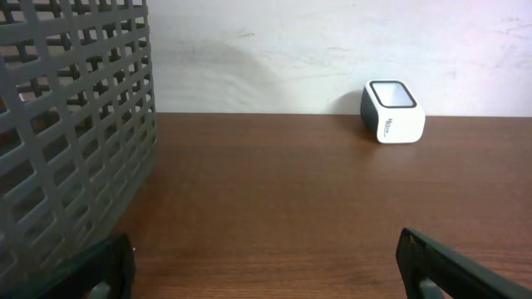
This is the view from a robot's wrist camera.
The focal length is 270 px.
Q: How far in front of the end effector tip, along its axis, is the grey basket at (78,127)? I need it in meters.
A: 0.143 meters
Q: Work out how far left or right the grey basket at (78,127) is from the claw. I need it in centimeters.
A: 16.1 centimeters left
